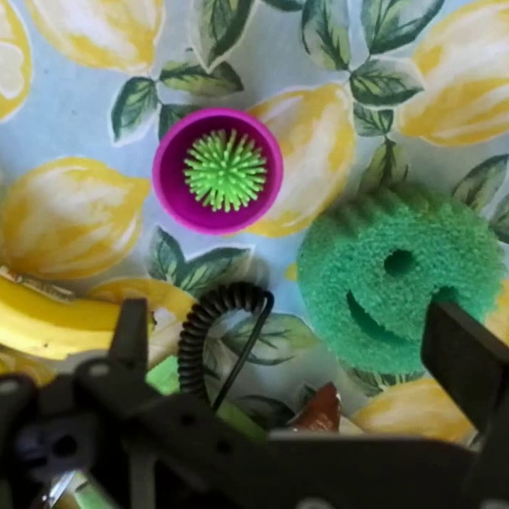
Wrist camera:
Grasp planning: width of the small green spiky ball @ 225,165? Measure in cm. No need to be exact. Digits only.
4

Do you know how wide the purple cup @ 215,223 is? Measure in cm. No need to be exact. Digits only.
6

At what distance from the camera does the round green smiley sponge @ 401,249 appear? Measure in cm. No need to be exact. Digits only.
26

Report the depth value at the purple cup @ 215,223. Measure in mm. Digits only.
256

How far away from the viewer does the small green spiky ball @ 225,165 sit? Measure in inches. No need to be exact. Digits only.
10

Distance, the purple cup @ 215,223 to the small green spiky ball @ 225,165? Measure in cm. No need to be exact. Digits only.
3

